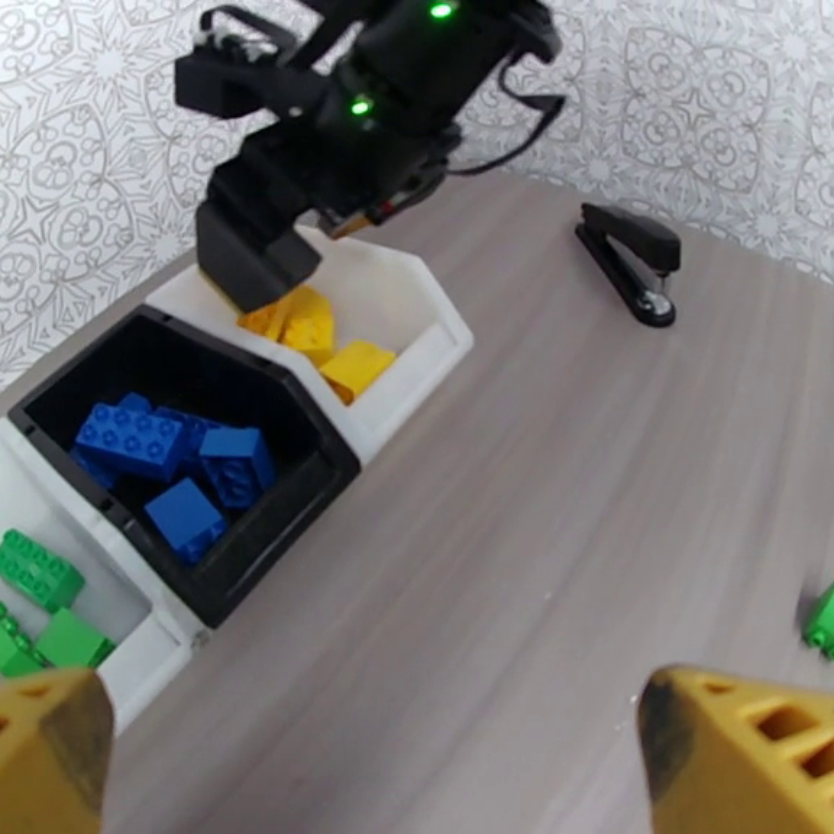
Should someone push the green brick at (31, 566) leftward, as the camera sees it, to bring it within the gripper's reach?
no
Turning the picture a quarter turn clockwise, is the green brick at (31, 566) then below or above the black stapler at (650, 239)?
above
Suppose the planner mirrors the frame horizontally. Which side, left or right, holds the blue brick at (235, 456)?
right
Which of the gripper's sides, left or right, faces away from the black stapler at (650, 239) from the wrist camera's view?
left
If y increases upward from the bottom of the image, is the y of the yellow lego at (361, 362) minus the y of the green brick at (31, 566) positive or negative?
positive
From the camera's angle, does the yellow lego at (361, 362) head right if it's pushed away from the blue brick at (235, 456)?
yes
